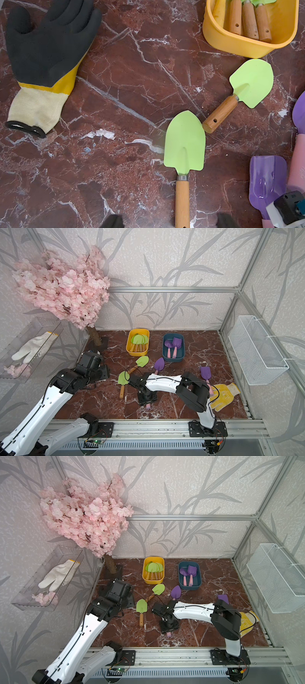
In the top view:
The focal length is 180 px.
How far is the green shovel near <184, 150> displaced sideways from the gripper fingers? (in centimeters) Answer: 2.7 centimetres to the right.
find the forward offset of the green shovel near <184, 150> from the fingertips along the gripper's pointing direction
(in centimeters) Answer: Roughly 20.2 centimetres.
